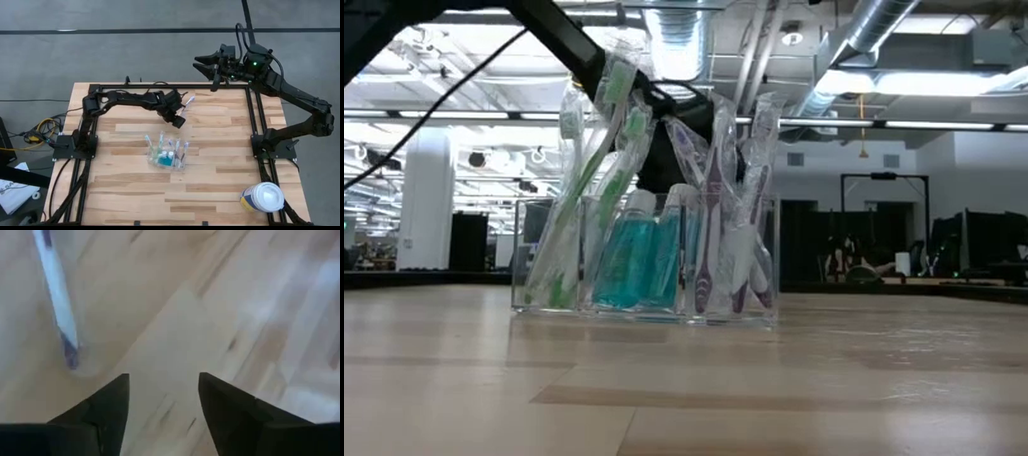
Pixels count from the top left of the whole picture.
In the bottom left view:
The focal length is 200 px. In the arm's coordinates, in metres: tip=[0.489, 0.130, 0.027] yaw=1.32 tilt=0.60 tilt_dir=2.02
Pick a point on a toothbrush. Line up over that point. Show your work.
Toothbrush: at (58, 299)
Spot straight below the gripper: (138, 373)
Error right in the picture ≈ -0.052 m
Error up in the picture ≈ 0.045 m
Picture right, in the arm's axes = (cos(yaw), sin(yaw)) = (cos(1.32), sin(1.32)) = (0.248, 0.969)
Picture up, in the arm's axes = (-sin(yaw), cos(yaw)) = (-0.969, 0.248)
Move = error right · picture right + error up · picture up = -0.052 · (0.248, 0.969) + 0.045 · (-0.969, 0.248) = (-0.057, -0.039) m
Target = tip + move = (0.489, 0.130) + (-0.057, -0.039) = (0.432, 0.091) m
Distance to move = √((-0.057)² + (-0.039)²) = 0.069 m
Lined up already (within 0.02 m)? 0.069 ≥ 0.02, so no
